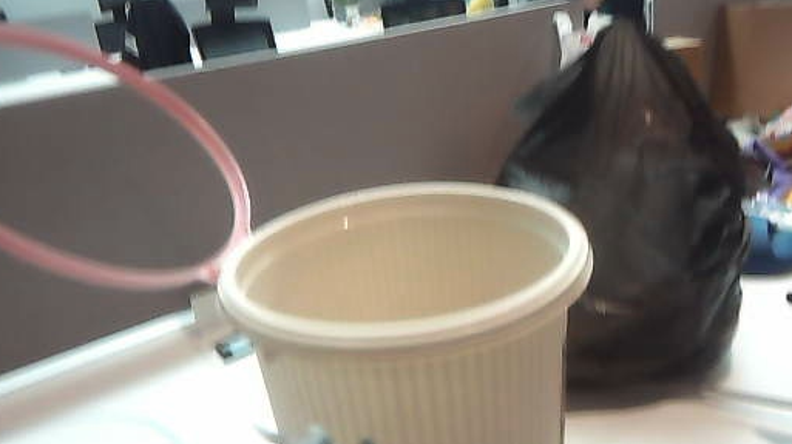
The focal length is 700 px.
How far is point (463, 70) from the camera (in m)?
1.125
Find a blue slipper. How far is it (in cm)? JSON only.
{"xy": [775, 247], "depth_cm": 91.9}
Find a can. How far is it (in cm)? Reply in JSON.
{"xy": [436, 415], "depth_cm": 39.4}
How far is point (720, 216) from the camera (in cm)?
64.6
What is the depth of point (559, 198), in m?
0.656
